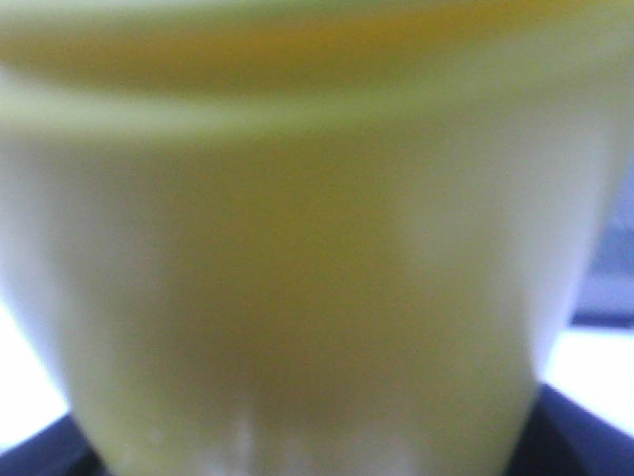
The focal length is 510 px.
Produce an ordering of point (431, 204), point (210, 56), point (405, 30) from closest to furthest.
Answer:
point (431, 204), point (210, 56), point (405, 30)

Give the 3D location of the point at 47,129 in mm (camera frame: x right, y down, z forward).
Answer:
(-45, -18, 86)

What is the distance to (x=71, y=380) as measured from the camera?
0.212ft

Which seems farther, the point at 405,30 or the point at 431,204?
the point at 405,30

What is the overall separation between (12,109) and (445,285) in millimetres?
81

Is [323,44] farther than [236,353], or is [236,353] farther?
[323,44]

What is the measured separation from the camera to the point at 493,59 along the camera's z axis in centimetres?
13.1

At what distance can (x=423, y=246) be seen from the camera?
0.299 feet

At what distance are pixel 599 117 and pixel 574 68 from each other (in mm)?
41

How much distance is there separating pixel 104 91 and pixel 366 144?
0.049 m

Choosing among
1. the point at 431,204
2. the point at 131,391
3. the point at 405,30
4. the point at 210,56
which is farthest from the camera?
the point at 405,30

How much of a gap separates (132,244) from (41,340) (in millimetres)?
22

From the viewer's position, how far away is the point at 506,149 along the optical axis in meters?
0.111

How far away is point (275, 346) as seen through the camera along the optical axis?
74 millimetres

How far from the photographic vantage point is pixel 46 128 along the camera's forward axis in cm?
8.6

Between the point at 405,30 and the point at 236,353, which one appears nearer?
the point at 236,353

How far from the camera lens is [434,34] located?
0.155m

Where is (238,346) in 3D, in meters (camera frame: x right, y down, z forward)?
(-0.011, 0.015, 0.073)

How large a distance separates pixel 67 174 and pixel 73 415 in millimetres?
36

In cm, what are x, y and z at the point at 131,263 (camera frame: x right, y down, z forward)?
(-2.6, 0.4, 7.2)

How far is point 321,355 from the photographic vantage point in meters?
0.077

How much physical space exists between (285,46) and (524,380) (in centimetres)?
11.1

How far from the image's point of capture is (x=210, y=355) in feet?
0.236
